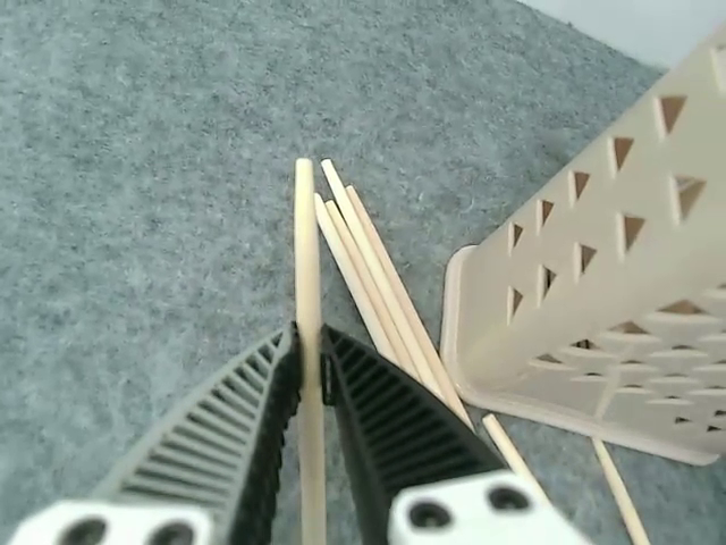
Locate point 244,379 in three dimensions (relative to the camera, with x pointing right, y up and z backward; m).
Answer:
(-0.025, -0.022, -0.109)

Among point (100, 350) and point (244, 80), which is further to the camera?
point (244, 80)

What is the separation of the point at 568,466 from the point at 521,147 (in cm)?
15.0

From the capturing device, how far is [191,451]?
87mm

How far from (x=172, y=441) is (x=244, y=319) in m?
0.090

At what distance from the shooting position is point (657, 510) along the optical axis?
0.644ft

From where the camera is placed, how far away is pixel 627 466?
0.657 feet

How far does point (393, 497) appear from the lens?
0.259 ft

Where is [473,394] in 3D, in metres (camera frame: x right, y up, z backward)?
(0.041, -0.044, -0.189)

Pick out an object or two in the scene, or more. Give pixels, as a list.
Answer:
- single chopstick [304, 239]

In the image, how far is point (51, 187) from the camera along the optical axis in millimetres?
176

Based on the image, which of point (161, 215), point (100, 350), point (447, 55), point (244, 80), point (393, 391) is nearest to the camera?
point (393, 391)

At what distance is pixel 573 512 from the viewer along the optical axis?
0.608ft

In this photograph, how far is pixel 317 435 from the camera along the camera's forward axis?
137 mm

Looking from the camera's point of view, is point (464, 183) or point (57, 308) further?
point (464, 183)

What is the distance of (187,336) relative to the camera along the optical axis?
0.555 feet

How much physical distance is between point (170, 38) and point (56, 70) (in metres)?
0.048

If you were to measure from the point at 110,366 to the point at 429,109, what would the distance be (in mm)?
179
